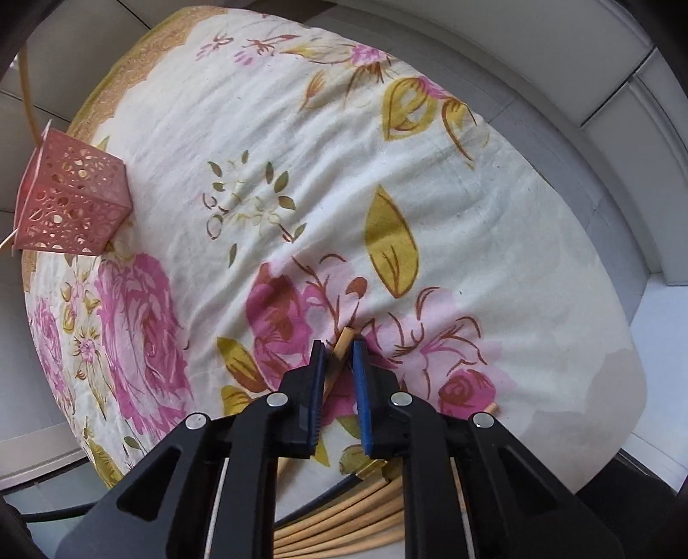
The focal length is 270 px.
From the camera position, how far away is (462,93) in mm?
412

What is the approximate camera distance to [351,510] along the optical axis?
0.119m

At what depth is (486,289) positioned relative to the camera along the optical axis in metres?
0.114

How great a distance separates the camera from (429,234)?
12.0cm

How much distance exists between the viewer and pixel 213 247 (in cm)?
14.4

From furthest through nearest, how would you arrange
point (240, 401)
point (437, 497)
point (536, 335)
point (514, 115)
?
point (514, 115) → point (240, 401) → point (536, 335) → point (437, 497)

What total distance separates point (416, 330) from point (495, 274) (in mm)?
48

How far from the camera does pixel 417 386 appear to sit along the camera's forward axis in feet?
0.393

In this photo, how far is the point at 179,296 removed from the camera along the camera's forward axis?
14.9cm

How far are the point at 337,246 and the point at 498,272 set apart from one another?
0.081 metres

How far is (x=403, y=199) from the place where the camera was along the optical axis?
122 millimetres

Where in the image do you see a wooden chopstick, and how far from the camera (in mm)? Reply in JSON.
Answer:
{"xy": [342, 341], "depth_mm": 125}

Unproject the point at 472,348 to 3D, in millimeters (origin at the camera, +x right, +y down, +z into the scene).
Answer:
(65, 31, 115)

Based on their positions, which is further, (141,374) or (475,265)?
(141,374)

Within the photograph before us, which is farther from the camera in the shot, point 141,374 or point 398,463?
point 141,374

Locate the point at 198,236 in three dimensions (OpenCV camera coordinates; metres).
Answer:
(-0.088, -0.030, 0.147)

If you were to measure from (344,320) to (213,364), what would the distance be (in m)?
0.086

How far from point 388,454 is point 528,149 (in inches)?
23.19
